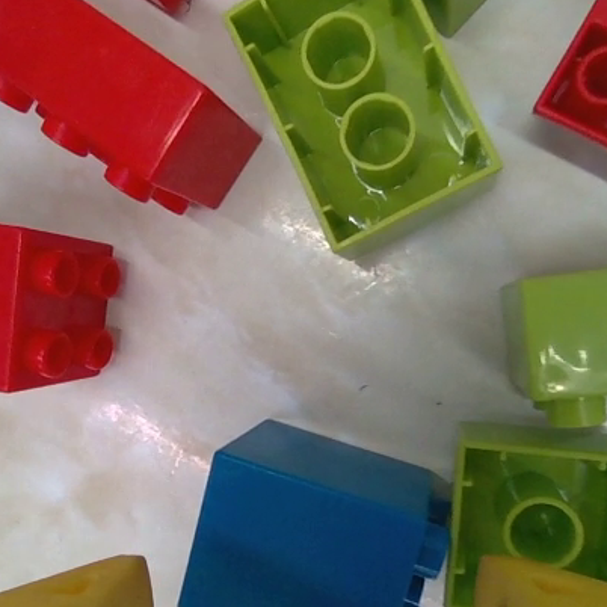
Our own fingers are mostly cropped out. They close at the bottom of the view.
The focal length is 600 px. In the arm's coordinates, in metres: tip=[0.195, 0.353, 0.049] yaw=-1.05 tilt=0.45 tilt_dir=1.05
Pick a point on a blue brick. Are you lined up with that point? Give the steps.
Blue brick: at (310, 544)
Going straight down, the gripper lands at: (324, 565)
Gap right in the picture ≈ -0.002 m
Gap up in the picture ≈ 0.004 m
Picture right, in the arm's axes = (cos(yaw), sin(yaw)) = (cos(-1.05), sin(-1.05)) = (0.498, -0.867)
Picture up, in the arm's axes = (-sin(yaw), cos(yaw)) = (0.867, 0.498)
Move = gap right × picture right + gap up × picture up = -0.002 × (0.498, -0.867) + 0.004 × (0.867, 0.498) = (0.002, 0.004) m
Target = tip + move = (0.195, 0.353) + (0.002, 0.004) = (0.197, 0.357) m
Length of the move = √(0.002² + 0.004²) = 0.004 m
Lined up (within 0.02 m)? 0.004 < 0.02, so yes
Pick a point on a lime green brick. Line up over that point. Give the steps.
Lime green brick: at (550, 514)
Going straight down, the gripper lands at: (324, 565)
Gap right in the picture ≈ 0.038 m
Gap up in the picture ≈ 0.007 m
Picture right, in the arm's axes = (cos(yaw), sin(yaw)) = (cos(-1.05), sin(-1.05)) = (0.498, -0.867)
Picture up, in the arm's axes = (-sin(yaw), cos(yaw)) = (0.867, 0.498)
Move = gap right × picture right + gap up × picture up = 0.038 × (0.498, -0.867) + 0.007 × (0.867, 0.498) = (0.025, -0.029) m
Target = tip + move = (0.195, 0.353) + (0.025, -0.029) = (0.220, 0.324) m
Length of the move = √(0.025² + (-0.029)²) = 0.038 m
Already lined up (within 0.02 m)? 0.038 ≥ 0.02, so no
